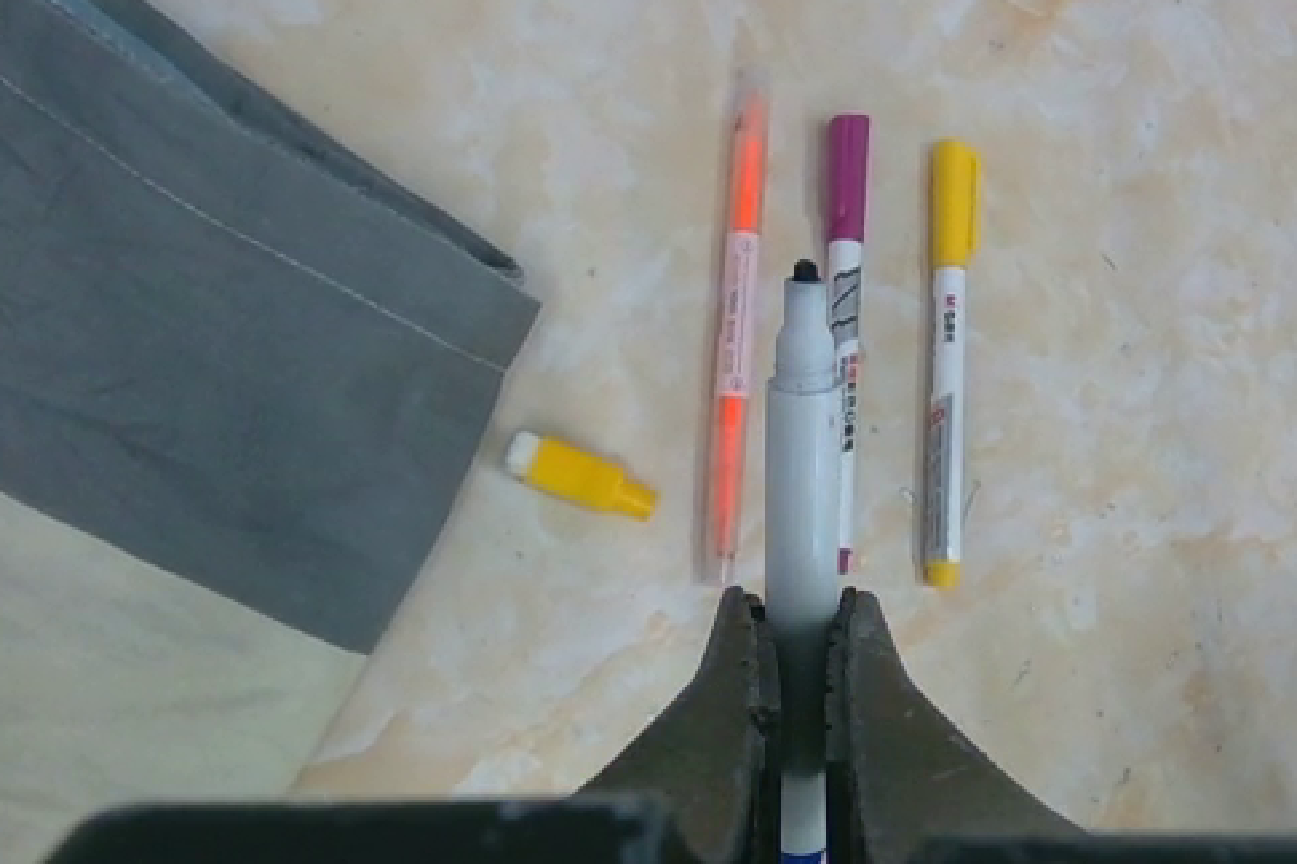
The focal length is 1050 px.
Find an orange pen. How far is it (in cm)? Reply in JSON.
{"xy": [755, 108], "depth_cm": 31.3}
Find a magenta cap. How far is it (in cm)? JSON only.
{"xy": [851, 129], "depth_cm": 31.5}
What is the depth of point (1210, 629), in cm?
36.7
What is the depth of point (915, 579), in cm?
32.4
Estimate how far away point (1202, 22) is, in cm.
38.9
